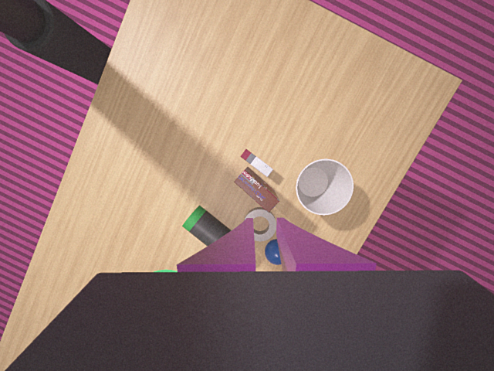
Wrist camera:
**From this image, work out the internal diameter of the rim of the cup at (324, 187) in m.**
0.08 m

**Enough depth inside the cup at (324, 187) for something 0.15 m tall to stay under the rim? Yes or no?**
No

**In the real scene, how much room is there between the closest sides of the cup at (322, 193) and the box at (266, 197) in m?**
0.03 m

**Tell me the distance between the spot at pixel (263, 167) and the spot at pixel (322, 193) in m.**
0.12 m

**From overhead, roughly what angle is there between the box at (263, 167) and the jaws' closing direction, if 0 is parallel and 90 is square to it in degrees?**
38 deg

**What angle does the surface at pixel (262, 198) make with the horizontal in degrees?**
0 deg

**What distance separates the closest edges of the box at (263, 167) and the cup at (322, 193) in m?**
0.04 m

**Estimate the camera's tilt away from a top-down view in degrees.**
8 deg

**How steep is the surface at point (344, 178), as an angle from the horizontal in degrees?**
79 deg

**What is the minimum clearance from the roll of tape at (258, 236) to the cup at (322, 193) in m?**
0.06 m

